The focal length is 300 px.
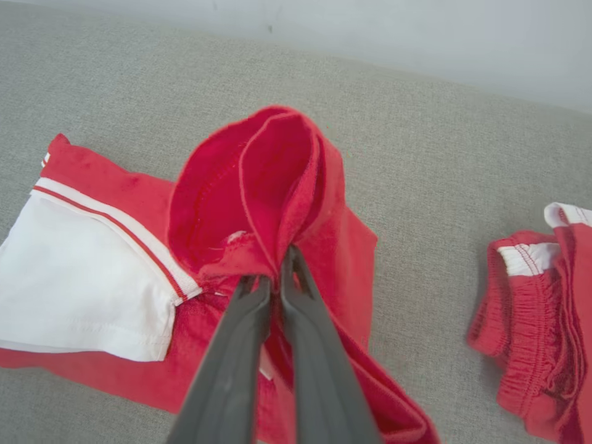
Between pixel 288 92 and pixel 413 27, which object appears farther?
pixel 413 27

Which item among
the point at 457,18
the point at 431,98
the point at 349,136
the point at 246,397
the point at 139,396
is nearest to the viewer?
the point at 246,397

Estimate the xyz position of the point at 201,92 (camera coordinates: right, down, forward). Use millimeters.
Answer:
(-90, -124, 286)

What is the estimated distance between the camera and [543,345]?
0.180 meters

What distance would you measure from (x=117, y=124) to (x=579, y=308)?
36.2 cm

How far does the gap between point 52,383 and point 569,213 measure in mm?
359

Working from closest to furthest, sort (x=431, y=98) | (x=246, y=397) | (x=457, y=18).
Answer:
(x=246, y=397) → (x=431, y=98) → (x=457, y=18)

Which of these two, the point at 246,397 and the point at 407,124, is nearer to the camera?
the point at 246,397

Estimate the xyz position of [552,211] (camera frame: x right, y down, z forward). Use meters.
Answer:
(0.165, -0.007, 0.195)

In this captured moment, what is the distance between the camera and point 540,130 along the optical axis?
0.300 metres

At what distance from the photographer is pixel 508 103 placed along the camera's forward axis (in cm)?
31.9

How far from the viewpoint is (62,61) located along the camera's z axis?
298mm

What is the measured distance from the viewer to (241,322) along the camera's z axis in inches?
2.75

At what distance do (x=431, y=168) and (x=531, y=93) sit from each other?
329mm

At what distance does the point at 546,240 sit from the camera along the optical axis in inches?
7.98

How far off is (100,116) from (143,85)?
0.051 m

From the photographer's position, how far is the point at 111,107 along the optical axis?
0.894 ft

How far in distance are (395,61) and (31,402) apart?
1.845 feet

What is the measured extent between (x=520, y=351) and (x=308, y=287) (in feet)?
0.579

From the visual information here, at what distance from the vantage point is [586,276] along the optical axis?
176mm

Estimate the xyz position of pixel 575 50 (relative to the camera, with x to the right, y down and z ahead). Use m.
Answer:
(0.358, -0.220, 0.378)

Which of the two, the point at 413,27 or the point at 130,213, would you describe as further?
the point at 413,27

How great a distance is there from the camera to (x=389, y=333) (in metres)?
0.213
